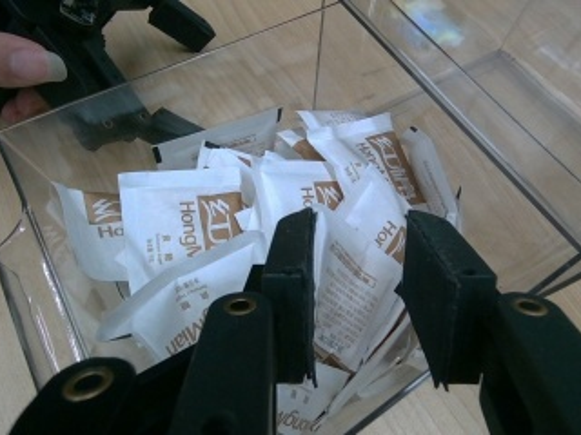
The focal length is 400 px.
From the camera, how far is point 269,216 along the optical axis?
16.6 centimetres

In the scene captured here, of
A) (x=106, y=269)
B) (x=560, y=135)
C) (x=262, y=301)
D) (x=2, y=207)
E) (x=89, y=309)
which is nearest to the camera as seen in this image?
(x=262, y=301)

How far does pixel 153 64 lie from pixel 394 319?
253 millimetres

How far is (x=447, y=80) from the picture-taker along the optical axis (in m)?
0.149

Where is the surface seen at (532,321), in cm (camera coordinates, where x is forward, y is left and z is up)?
(6.1, -4.0, -1.7)

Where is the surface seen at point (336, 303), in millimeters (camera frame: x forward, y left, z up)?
(153, -18, -34)

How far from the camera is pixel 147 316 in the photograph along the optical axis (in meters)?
0.133

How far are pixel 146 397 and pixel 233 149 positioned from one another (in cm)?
14.9

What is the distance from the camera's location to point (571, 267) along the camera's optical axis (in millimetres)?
116

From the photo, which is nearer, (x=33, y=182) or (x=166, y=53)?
(x=33, y=182)

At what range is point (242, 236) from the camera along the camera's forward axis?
14.5 cm

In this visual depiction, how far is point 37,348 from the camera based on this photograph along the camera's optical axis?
118 millimetres

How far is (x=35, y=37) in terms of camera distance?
0.191 meters

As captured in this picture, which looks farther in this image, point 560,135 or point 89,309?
point 560,135

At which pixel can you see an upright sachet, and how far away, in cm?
[354,280], 15.9 cm

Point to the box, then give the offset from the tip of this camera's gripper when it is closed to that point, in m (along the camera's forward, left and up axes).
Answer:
(487, 116), offset (0.029, -0.054, 0.044)

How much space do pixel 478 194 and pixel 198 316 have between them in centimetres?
19.2

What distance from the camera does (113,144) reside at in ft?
0.622
